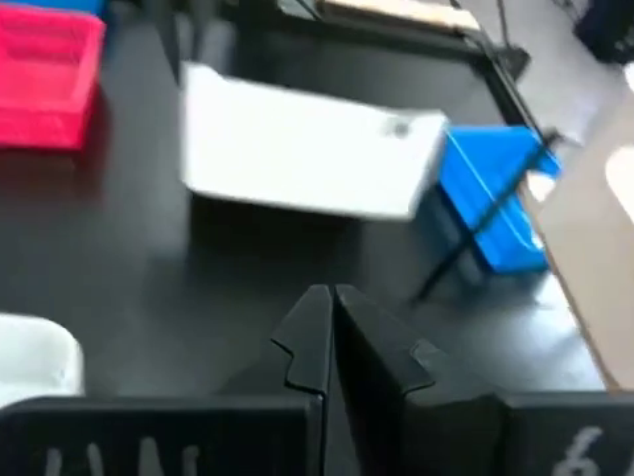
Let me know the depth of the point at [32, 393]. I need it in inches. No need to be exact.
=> 10 inches
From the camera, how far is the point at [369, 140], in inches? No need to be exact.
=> 12 inches
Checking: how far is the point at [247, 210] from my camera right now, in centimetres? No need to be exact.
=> 40 centimetres
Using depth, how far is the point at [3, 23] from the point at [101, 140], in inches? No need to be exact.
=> 6 inches
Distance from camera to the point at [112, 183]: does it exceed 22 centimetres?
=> yes
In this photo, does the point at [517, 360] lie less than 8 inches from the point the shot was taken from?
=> no
